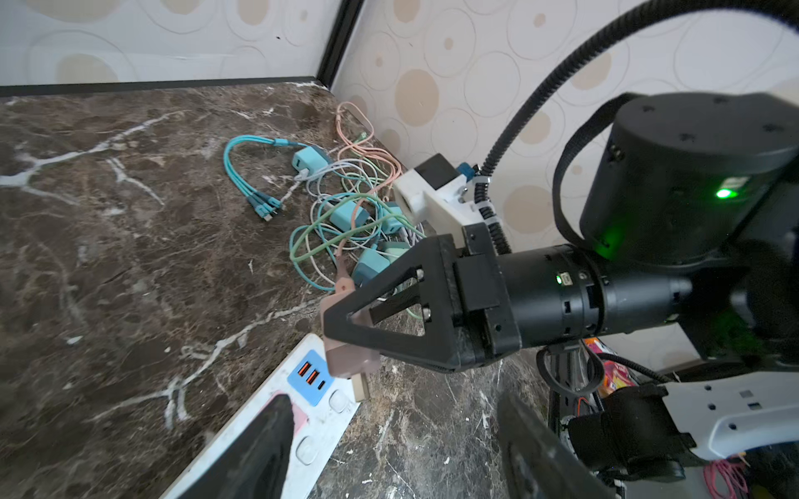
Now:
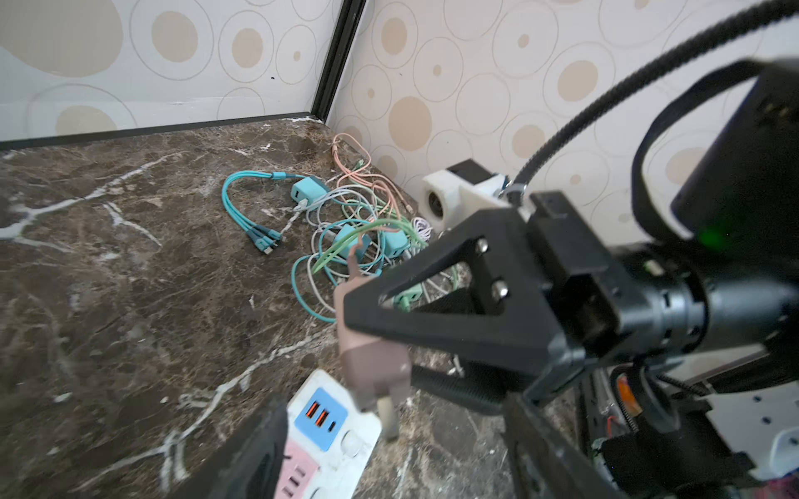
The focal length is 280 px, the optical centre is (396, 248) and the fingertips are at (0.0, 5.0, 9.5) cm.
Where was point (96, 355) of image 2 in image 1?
[103, 304]
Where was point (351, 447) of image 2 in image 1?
[337, 404]
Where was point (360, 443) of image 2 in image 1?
[346, 402]
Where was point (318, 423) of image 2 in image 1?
[309, 381]
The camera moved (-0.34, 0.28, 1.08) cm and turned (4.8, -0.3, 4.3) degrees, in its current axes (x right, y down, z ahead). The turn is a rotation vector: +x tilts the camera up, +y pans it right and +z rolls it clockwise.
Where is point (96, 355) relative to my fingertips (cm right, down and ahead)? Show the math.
Same point in image 1: (103, 304)
Lens distortion: small
Corrected for the turn = (103, 304) rotated by (-4.8, 0.3, -4.3) degrees = (105, 351)
Shift in x = 105 - 96 = 9 px, too small to triangulate
Estimated depth ≈ 21.1 cm
Right of the camera ≈ -22.8 cm
Down from the camera ≈ 7.5 cm
Offset = (right, down, depth) - fingertips = (-22.8, 7.5, 21.1) - (0.0, 5.0, 9.5) = (-22.8, 2.5, 11.6) cm
Would closing now pinch that exact spot? no
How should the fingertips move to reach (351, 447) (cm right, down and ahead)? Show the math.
Same point in image 1: (337, 404)
Lens distortion: small
Corrected for the turn = (337, 404) rotated by (-4.8, 0.3, -4.3) degrees = (349, 440)
Shift in y = 440 - 447 = -7 px, too small to triangulate
Estimated depth ≈ 22.7 cm
Right of the camera ≈ -3.7 cm
Down from the camera ≈ 15.1 cm
Offset = (right, down, depth) - fingertips = (-3.7, 15.1, 22.7) - (0.0, 5.0, 9.5) = (-3.7, 10.1, 13.2) cm
Would closing now pinch that exact spot? no
